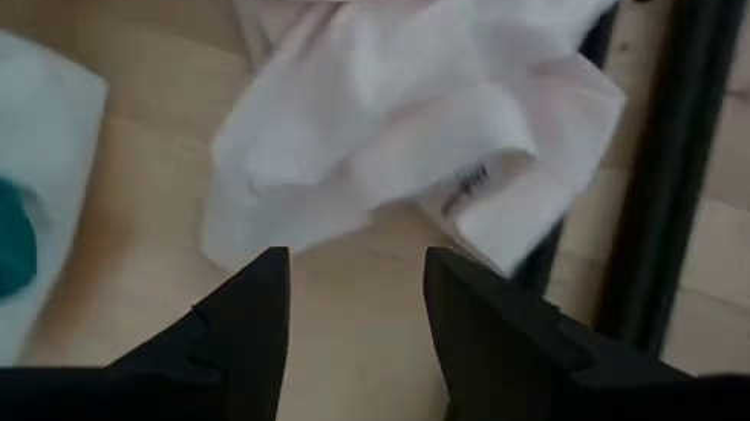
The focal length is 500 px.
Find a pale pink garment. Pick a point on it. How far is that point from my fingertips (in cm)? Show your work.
Where the fingertips would meet: at (358, 265), depth ~ 10.9 cm
Pale pink garment: at (429, 104), depth ~ 17.6 cm
Ahead = object depth - fingertip depth = 17.6 - 10.9 = 6.7 cm
Right of the fingertips ~ 3.2 cm
Down from the fingertips ~ -4.6 cm
Straight-line distance = sqrt(ahead**2 + right**2 + down**2) = sqrt(6.7**2 + 3.2**2 + (-4.6)**2) = 8.7 cm
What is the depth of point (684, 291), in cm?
21.7
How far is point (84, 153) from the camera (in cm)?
19.8
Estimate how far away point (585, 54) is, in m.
0.21
